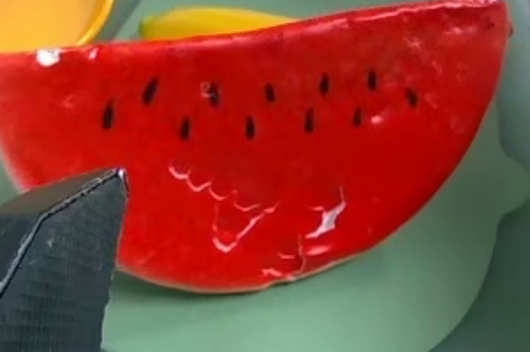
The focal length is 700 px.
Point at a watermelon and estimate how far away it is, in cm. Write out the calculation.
Pixel: (279, 146)
Edges: (237, 33), (266, 285)
Size in pixels = sqrt((266 - 237)^2 + (285 - 33)^2) = 254 px
Physical size: about 7.6 cm
Depth = focal length * physical size / size in pixels = 700 * 7.6 / 254 = 20.9 cm
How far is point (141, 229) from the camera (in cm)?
19.3
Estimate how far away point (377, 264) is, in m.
0.226
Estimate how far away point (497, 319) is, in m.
0.215
